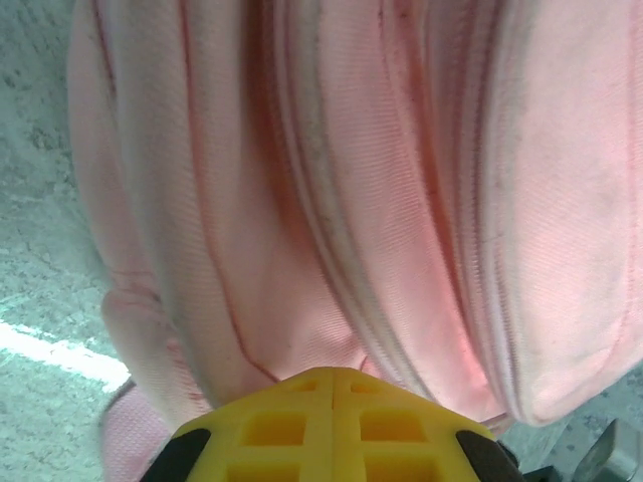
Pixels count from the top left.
**Tell me the distance between the camera and the surface at x=105, y=394.**
14.6cm

**Tell me the distance between the camera and the surface at x=140, y=149.**
8.1cm

**Tell me the distance between the camera and the surface at x=39, y=364.**
12.8cm

**Tell me the distance between the camera and the surface at x=77, y=264.**
12.5cm

**Tell me the distance between the camera and the surface at x=137, y=107.**
7.8cm

